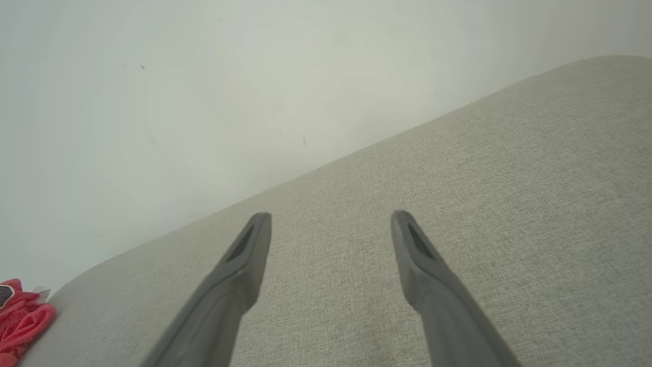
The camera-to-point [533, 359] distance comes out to 5.3 in.
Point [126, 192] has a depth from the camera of 26.8 in.
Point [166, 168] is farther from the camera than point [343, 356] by 18.3 in.
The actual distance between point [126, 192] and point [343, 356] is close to 26.8 in.
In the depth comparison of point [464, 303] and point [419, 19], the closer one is point [464, 303].
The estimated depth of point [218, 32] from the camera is 20.7 in.
